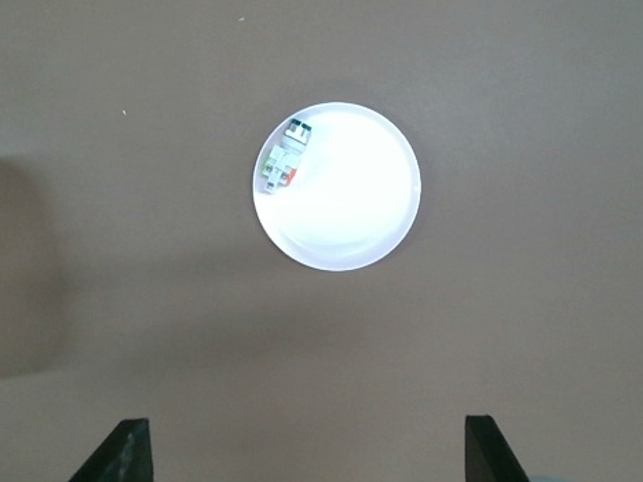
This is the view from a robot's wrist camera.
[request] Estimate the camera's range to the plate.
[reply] around 60.2 centimetres
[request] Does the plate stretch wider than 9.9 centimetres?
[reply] yes
